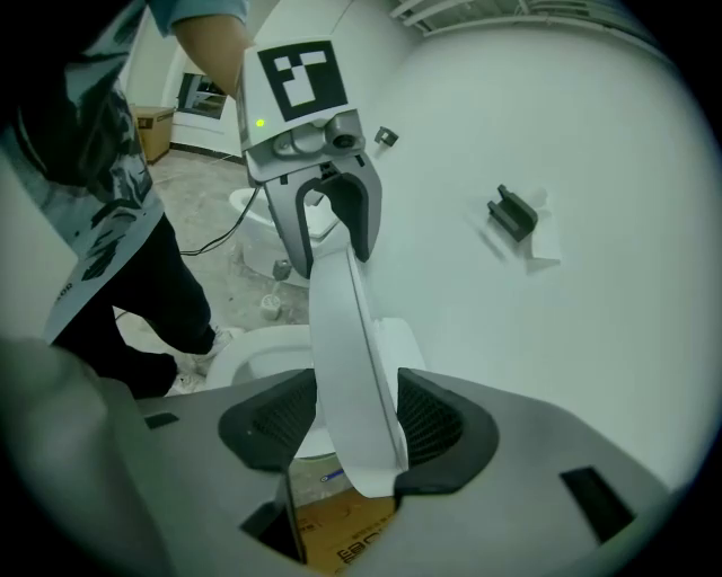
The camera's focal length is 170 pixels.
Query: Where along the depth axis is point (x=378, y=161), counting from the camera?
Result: Its depth is about 1.240m.
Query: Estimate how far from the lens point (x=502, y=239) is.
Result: It's about 0.514m away.
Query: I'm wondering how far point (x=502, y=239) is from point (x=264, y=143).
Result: Roughly 0.730m.
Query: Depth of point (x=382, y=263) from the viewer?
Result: About 1.025m.
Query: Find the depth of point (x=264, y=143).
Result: 0.094m or so.
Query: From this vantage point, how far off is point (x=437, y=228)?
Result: 0.756m.
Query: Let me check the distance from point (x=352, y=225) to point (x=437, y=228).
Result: ~0.716m
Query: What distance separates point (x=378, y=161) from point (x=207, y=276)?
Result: My estimate is 1.496m.
